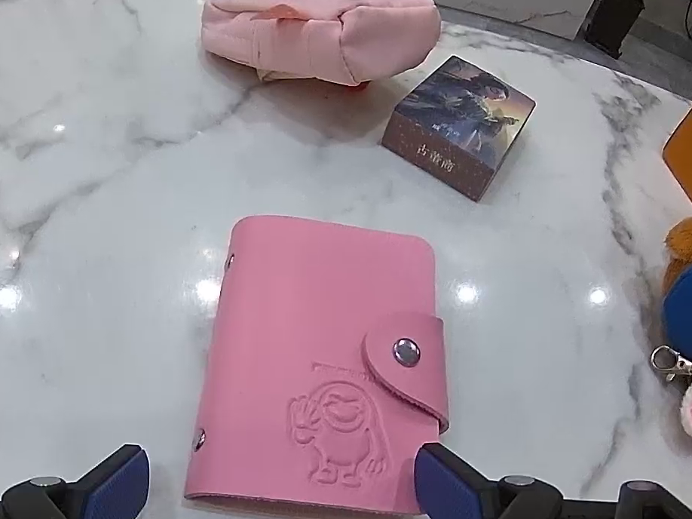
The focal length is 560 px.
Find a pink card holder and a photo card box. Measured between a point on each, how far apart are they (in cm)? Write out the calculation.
Pink card holder: pixel (320, 361), depth ≈ 17.4 cm
Photo card box: pixel (460, 124), depth ≈ 25.4 cm
Gap across the image ≈ 13.2 cm
Depth gap = 25.4 - 17.4 = 8.0 cm
Straight-line distance = √(gap across the image² + depth gap²) = √(13.2² + 8.0²) = 15.4 cm
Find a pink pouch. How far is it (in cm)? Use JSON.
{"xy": [320, 33], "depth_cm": 21.5}
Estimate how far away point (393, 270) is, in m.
0.20
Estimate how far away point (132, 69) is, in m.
0.27
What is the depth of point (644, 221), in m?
0.29
